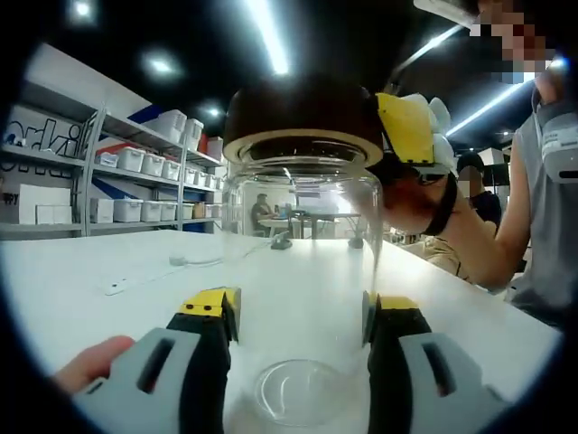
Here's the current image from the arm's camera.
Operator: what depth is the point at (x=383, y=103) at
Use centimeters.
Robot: Roughly 8.3 cm.
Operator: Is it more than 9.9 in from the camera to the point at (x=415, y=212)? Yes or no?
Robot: No.
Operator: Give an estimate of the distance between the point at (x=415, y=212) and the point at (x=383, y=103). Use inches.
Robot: Roughly 5.9 in.
